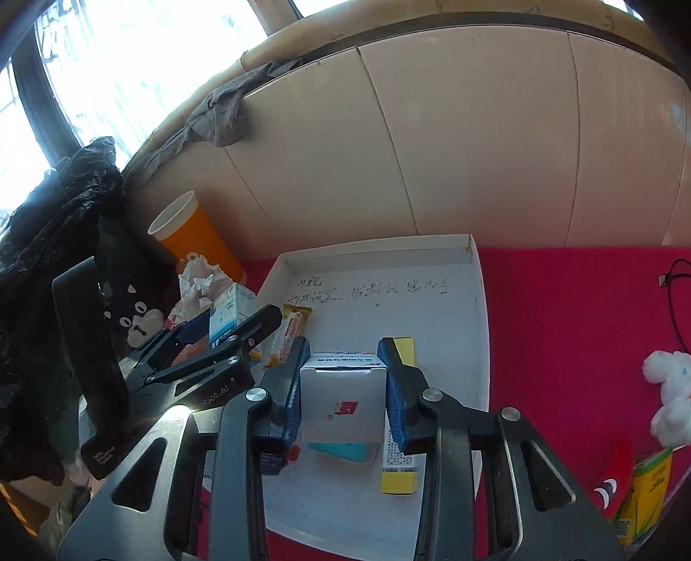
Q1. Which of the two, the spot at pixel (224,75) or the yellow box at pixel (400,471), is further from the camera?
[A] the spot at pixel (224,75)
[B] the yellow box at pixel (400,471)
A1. [A]

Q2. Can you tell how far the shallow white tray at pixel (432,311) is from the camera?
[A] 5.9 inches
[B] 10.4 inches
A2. [B]

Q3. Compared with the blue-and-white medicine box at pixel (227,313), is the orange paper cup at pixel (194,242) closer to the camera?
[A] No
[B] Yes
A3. [A]

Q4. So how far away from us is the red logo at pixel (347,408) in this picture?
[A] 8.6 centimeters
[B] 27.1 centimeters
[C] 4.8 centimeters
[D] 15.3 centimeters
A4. [A]

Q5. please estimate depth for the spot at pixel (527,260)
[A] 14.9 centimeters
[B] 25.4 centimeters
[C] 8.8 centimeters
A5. [B]

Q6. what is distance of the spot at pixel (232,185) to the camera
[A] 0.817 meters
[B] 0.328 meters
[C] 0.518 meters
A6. [B]

